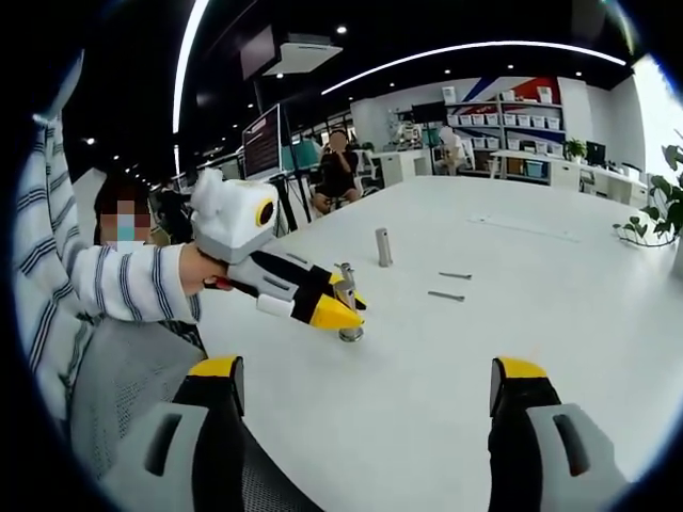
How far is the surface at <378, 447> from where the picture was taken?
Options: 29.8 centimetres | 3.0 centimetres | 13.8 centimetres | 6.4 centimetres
13.8 centimetres

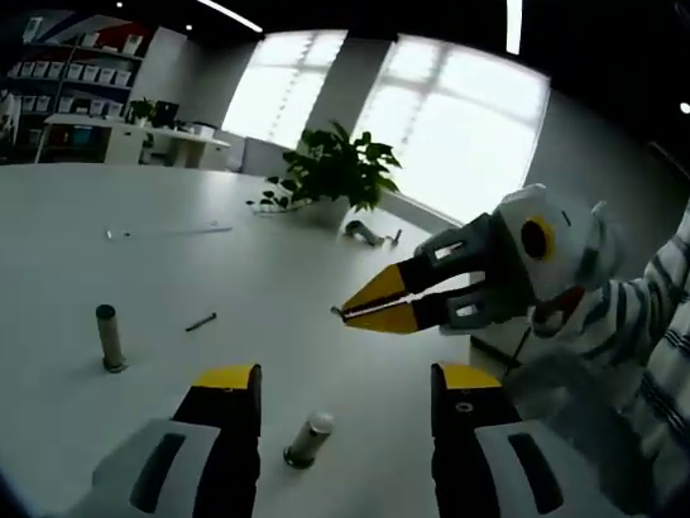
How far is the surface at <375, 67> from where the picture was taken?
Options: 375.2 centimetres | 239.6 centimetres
239.6 centimetres

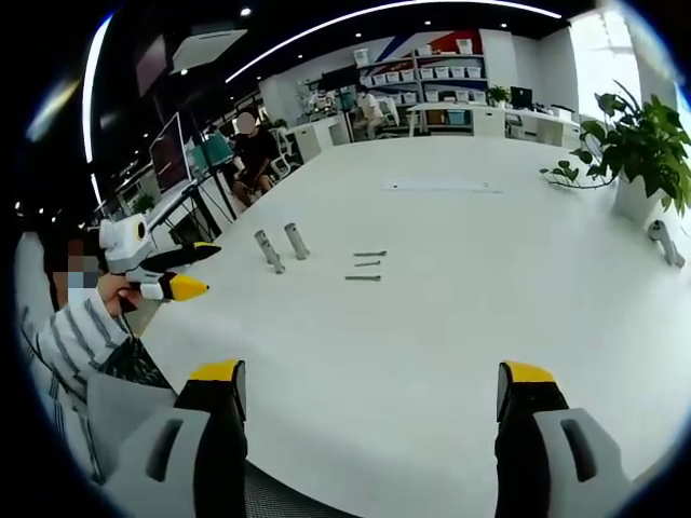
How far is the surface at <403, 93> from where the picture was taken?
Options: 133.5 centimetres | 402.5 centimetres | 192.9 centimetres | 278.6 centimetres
402.5 centimetres

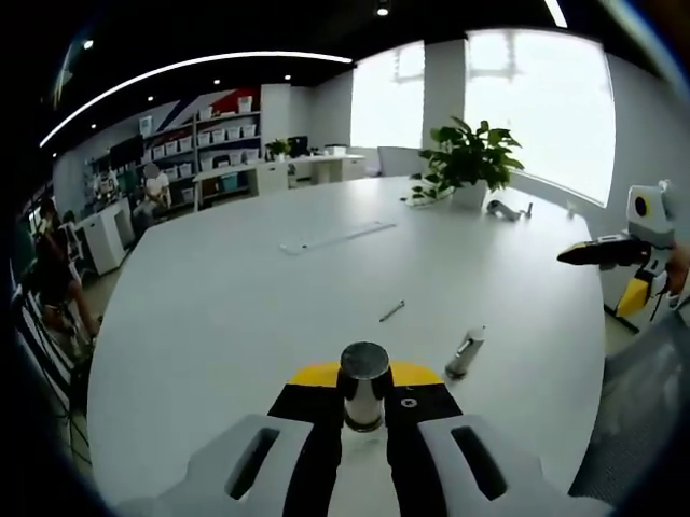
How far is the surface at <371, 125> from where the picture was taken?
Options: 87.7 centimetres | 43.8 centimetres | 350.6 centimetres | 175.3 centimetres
350.6 centimetres

